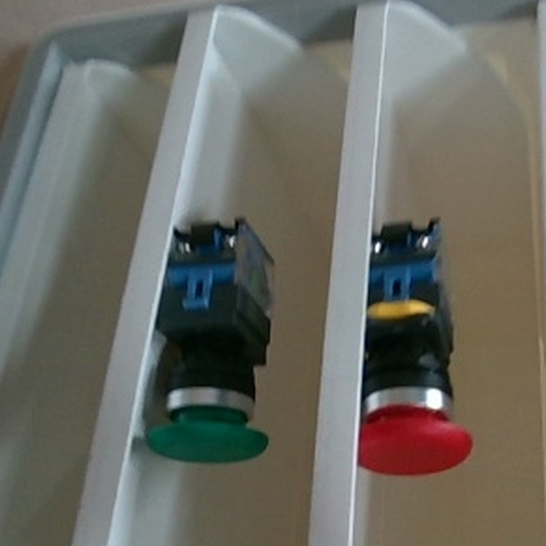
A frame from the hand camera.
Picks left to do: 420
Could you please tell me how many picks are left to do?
420 picks
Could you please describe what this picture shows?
Two push buttons with mushroom-shaped caps, one green and one red, lie in separate compartments of a light-coloured divided tray.
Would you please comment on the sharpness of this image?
The image is somewhat soft and blurry.
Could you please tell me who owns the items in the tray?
The photo can't tell me that.
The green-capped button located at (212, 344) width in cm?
3.4 cm
